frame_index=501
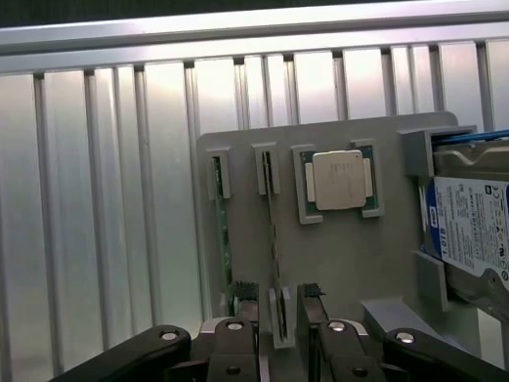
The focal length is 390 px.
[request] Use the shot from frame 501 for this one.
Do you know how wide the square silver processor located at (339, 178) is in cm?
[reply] Approx. 3.7 cm
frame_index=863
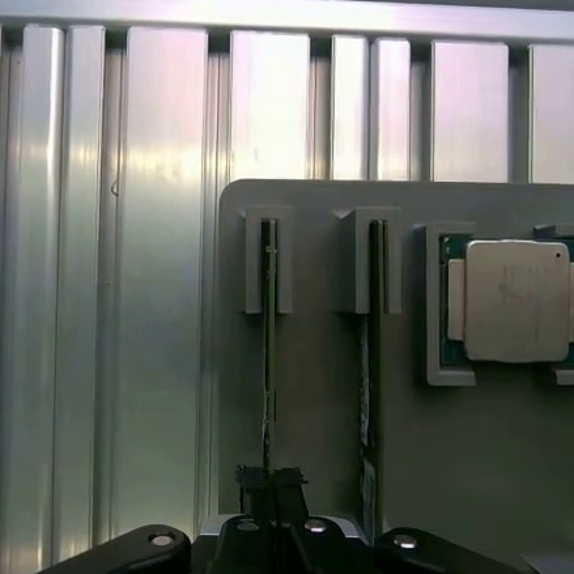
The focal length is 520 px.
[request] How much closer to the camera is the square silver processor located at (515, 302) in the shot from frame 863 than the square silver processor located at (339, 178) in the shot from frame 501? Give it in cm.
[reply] 10.6 cm
